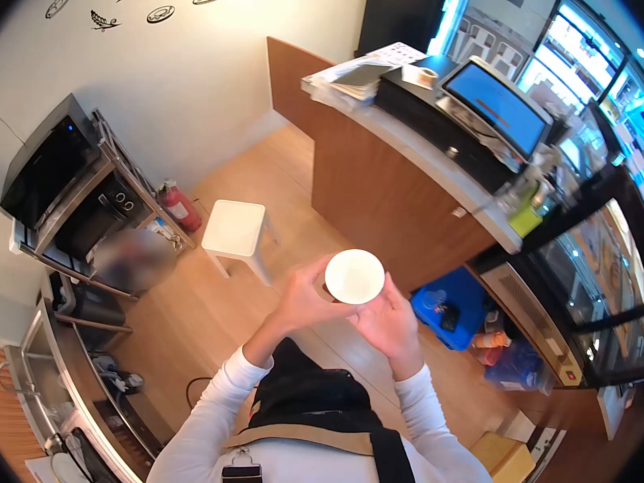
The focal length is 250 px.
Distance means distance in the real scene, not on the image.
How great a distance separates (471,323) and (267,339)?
47.45 inches

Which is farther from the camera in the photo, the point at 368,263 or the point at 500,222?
the point at 500,222

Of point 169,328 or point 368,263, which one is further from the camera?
point 169,328

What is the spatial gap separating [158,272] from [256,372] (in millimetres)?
1209

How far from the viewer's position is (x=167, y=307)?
4.052ft

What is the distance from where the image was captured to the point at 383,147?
0.657 metres

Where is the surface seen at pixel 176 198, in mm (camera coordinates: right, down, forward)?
(-770, -225, 1133)

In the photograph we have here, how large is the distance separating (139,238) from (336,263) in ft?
3.972

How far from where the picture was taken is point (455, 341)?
1023 millimetres

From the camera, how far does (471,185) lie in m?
0.524

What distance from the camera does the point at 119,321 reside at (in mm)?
1107

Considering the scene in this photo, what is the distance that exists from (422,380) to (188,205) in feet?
4.469

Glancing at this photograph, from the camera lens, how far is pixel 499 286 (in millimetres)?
646

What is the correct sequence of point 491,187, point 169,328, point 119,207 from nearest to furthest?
point 491,187 < point 119,207 < point 169,328

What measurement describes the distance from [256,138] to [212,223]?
85.6 cm

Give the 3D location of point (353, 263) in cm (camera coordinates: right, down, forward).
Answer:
(3.8, 2.7, 30.1)

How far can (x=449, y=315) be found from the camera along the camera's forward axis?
107.9 centimetres

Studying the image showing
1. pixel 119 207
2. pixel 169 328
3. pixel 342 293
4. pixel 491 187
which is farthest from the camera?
pixel 169 328

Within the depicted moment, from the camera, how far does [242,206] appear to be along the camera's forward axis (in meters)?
0.998

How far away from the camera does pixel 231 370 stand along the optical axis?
1.064 feet

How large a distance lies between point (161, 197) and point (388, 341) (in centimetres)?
119.6

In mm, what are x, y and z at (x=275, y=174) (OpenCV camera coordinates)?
(-296, -431, 1528)
